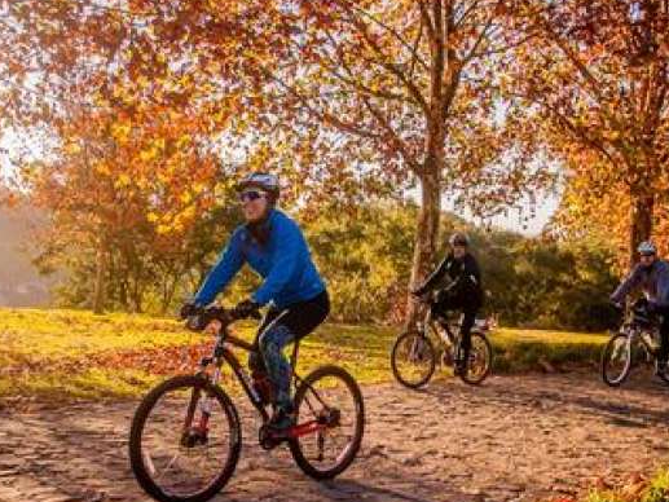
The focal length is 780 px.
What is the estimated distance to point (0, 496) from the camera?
6.01 m

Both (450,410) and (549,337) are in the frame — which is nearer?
(450,410)

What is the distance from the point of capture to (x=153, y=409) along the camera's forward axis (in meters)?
5.87

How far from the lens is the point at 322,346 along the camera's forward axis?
74.0ft

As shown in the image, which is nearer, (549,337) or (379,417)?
(379,417)

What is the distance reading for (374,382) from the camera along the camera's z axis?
48.5 ft

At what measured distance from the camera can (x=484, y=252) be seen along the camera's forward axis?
7281 cm

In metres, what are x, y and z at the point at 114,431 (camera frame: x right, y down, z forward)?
(-2.51, 2.06, 8.87)

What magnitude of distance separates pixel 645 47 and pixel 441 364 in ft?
22.3

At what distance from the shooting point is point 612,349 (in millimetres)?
15340

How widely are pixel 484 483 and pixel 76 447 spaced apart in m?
4.08

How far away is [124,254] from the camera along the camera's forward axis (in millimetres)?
51230

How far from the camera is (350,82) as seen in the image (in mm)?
17292

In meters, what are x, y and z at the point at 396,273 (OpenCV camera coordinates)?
(5.19, 1.90, 65.41)

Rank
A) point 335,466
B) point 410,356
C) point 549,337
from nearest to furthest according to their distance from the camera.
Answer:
point 335,466 → point 410,356 → point 549,337

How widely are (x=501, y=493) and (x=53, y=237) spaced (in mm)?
42465

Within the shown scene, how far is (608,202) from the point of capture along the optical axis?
1033 inches

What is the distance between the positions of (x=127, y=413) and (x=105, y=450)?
2.41 metres

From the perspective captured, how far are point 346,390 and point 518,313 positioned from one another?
206 ft

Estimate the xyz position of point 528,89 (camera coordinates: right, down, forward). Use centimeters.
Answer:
(440, -365, 1779)

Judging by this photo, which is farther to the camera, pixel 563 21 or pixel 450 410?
pixel 563 21

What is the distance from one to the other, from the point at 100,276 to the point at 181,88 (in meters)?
29.1

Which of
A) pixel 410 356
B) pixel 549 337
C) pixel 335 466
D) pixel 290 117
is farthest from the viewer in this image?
pixel 549 337
